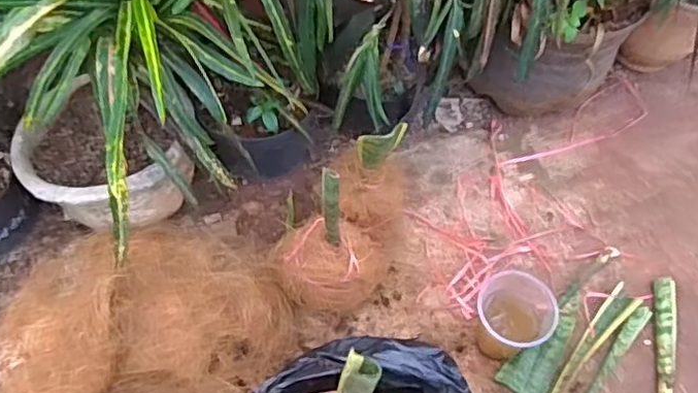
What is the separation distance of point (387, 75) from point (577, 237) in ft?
1.19

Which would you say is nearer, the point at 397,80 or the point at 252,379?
the point at 252,379

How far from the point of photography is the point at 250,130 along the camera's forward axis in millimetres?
825

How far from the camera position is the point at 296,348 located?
788 millimetres

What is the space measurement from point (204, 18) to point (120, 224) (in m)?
0.24

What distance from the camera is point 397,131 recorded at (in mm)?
722

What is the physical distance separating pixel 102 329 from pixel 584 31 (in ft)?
2.29

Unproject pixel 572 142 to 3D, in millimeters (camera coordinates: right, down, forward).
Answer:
(361, -87, 992)

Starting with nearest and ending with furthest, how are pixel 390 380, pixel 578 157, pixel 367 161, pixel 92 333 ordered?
pixel 390 380, pixel 92 333, pixel 367 161, pixel 578 157

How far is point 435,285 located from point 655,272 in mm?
314

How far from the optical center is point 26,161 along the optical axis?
2.512 ft

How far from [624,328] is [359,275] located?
366 millimetres

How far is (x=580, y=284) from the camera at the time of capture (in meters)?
0.85

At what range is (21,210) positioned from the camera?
820 millimetres

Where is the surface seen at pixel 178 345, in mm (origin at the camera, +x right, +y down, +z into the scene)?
(-188, 165, 684)

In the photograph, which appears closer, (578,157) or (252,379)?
(252,379)

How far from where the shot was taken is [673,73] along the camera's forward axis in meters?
1.05

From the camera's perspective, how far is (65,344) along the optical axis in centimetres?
68.3

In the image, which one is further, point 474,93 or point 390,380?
point 474,93

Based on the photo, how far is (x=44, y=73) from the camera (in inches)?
24.91

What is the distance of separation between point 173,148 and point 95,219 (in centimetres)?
13.3

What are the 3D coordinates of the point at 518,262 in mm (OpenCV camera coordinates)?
(237, 92, 860)

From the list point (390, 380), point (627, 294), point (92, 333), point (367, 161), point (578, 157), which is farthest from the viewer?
point (578, 157)
